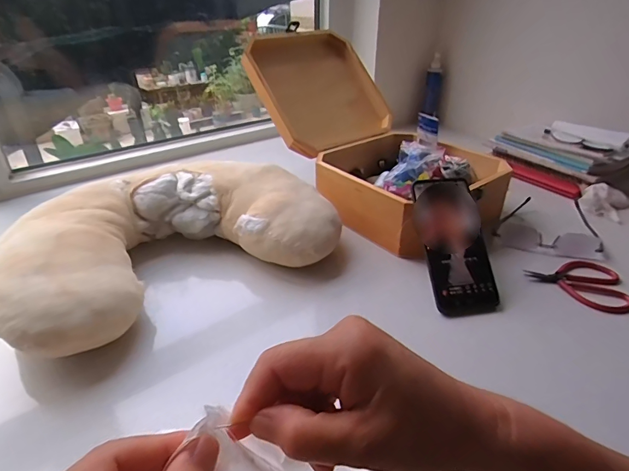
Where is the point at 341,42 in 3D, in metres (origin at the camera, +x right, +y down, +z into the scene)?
(0.054, -0.386, 0.800)

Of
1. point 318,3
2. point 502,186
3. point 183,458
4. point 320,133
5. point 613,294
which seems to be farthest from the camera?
point 318,3

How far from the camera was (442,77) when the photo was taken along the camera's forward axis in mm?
1021

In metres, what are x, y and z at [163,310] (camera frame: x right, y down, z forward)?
(-0.239, 0.118, 0.632)

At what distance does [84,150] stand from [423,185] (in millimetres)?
909

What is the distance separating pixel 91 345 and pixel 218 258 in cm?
25.1

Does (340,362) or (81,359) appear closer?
(340,362)

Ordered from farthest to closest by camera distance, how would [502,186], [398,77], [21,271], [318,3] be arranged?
[398,77] → [318,3] → [502,186] → [21,271]

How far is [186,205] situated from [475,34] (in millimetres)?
720

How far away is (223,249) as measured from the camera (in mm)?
595

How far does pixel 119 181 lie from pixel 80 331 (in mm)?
260

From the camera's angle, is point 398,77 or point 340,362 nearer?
point 340,362

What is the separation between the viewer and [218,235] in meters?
0.558

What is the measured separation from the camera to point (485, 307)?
18.37 inches

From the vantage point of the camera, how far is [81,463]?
151 mm

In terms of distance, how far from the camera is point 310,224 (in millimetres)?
510

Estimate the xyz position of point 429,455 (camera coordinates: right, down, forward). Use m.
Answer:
(0.055, 0.106, 0.193)

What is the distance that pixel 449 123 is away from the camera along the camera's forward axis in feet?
3.567

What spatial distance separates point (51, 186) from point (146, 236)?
1.158 feet

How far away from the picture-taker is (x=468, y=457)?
0.196m

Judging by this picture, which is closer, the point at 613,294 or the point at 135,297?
the point at 135,297

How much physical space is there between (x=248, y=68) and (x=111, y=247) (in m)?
0.382

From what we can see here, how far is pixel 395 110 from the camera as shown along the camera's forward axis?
114.8cm
